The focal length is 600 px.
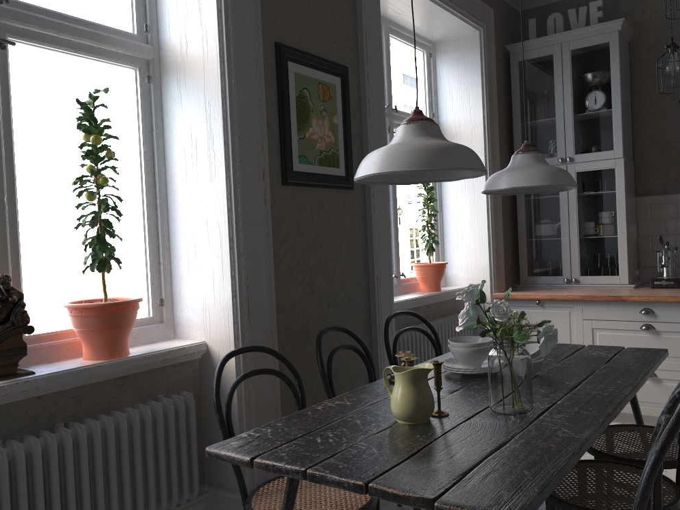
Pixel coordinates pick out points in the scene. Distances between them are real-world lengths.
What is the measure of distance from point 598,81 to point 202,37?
3.08 meters

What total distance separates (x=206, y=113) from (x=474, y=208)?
253cm

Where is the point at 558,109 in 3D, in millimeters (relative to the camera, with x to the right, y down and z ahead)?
(1638, -1093, 4446)

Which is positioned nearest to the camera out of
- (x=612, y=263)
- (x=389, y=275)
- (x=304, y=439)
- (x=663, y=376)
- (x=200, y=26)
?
(x=304, y=439)

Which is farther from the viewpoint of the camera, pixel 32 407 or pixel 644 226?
pixel 644 226

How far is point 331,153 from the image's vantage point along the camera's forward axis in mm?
2897

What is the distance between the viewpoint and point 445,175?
1.86 metres

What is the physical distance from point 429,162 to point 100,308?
1.28 meters

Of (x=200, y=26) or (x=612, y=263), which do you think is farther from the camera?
(x=612, y=263)

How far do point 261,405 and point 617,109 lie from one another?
3.31 meters

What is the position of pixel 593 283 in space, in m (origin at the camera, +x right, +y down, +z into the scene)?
(1.87, 0.21, 4.35)

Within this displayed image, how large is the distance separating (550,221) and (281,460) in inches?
139

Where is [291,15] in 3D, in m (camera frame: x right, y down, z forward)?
(-0.22, -1.07, 2.70)

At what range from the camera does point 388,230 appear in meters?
3.24

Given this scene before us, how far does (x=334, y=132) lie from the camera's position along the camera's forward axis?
2920 mm

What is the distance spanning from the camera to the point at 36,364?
84.4 inches

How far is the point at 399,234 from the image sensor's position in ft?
35.8

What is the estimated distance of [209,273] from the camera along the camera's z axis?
2.45 metres

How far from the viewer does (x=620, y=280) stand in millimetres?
4239

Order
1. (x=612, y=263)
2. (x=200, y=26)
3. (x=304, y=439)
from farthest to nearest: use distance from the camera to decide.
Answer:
1. (x=612, y=263)
2. (x=200, y=26)
3. (x=304, y=439)

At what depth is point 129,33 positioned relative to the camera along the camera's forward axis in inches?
98.4

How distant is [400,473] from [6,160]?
1.68 m

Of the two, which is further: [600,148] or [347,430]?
[600,148]
